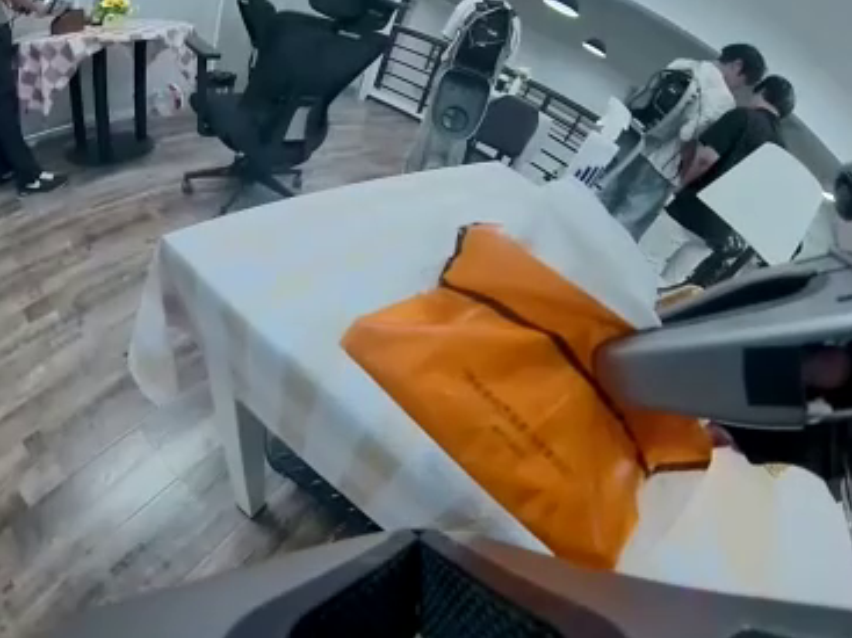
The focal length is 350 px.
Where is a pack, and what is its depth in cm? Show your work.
Location: (514, 386)
Edges: (461, 468), (615, 313)
Span in the image = √((615 − 461)² + (468 − 313)²) = 218 px
True span ≈ 8.1 cm
Distance from the camera = focal length × true span ÷ span in the image = 350 × 8.1 ÷ 218 = 13.0 cm
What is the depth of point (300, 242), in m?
0.316
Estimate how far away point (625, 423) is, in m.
0.128
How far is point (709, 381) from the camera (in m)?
0.085
